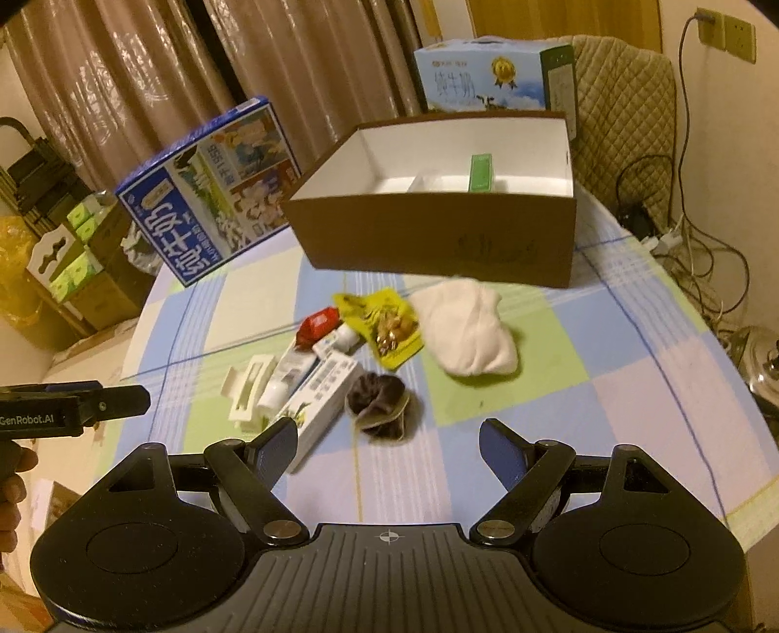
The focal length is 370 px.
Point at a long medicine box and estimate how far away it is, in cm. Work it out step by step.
Pixel: (317, 400)
Edges: (294, 393), (330, 422)
Size in the image = sqrt((330 - 294)^2 + (422 - 393)^2) = 46 px
True size ≈ 4.5 cm
Depth = focal length * true size / size in the image = 370 * 4.5 / 46 = 36.2 cm
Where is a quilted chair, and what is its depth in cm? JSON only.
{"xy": [628, 107], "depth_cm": 57.6}
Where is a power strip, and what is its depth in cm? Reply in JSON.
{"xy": [669, 238], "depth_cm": 57.2}
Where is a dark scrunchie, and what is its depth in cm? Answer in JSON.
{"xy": [378, 397], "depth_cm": 30.7}
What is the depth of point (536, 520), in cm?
6.1
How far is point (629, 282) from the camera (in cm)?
34.8
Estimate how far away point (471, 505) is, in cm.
26.0
